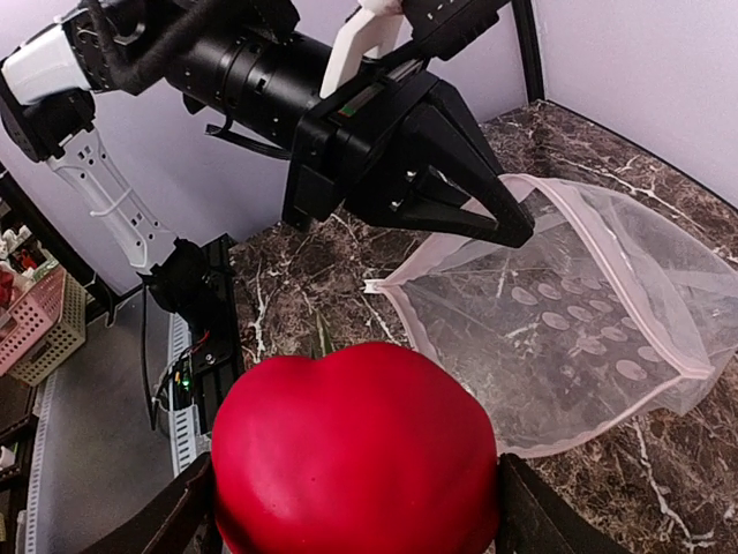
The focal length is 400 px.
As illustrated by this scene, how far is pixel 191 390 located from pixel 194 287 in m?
0.142

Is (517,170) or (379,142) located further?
(517,170)

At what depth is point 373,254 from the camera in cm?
55.9

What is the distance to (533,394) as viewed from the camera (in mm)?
348

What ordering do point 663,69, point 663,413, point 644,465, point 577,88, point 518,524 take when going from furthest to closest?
point 577,88 > point 663,69 > point 663,413 > point 644,465 > point 518,524

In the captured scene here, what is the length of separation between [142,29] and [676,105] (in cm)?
66.5

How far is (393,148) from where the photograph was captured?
15.6 centimetres

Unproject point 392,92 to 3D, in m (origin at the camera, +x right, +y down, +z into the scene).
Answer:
(0.014, -0.074, 0.146)

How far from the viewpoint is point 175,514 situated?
0.065m

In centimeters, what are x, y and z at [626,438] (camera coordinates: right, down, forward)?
(24.5, 14.6, 28.3)

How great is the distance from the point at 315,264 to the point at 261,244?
5.61 inches

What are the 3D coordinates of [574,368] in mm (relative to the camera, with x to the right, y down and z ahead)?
(213, 90, 343)

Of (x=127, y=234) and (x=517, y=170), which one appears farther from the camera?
(x=517, y=170)

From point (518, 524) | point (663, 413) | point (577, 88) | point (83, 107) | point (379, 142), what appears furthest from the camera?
point (577, 88)

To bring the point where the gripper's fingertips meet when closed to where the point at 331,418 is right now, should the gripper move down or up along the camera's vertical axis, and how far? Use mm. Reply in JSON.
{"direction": "up", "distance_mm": 24}

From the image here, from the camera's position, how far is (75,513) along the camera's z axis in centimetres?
40.5

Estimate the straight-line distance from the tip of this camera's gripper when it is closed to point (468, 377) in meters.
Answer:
0.318

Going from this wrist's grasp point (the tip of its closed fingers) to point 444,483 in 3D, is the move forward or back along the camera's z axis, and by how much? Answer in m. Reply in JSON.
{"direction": "back", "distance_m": 0.023}

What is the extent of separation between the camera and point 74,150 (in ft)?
1.106

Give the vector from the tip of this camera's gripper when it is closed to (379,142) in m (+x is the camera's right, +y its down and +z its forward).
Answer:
(0.007, -0.100, 0.042)

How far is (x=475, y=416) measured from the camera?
0.275 ft

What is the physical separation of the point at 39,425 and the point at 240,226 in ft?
1.888

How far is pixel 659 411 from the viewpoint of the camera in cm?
28.4

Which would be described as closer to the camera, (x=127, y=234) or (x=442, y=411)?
(x=442, y=411)

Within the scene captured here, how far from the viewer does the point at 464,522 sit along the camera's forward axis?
70mm

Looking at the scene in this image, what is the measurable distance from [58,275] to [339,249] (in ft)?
2.059

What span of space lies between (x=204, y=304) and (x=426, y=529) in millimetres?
526
